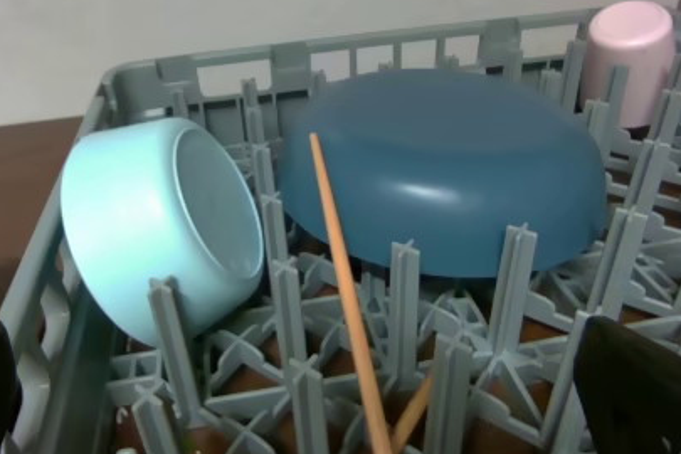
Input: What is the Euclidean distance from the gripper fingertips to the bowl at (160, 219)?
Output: about 15.1 centimeters
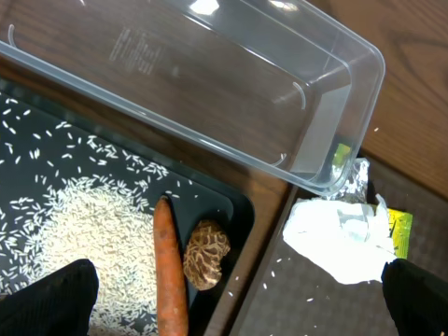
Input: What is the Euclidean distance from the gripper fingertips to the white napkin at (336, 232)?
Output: about 23.7 centimeters
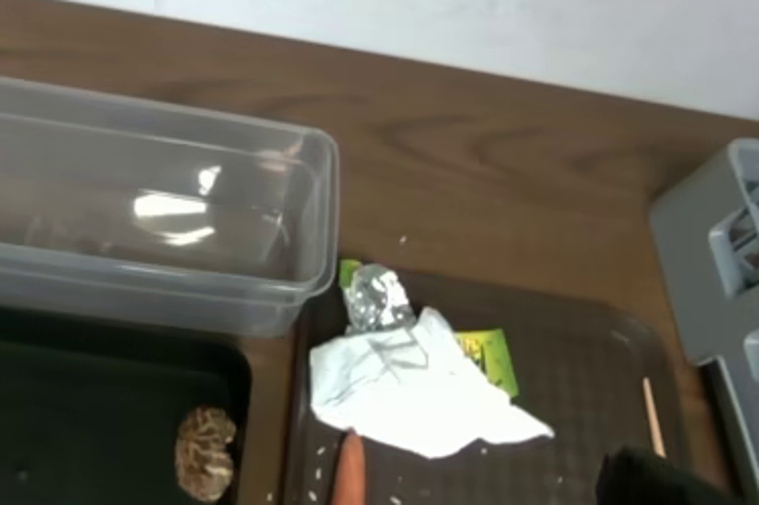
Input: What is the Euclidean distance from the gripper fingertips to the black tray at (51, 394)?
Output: about 38.6 centimeters
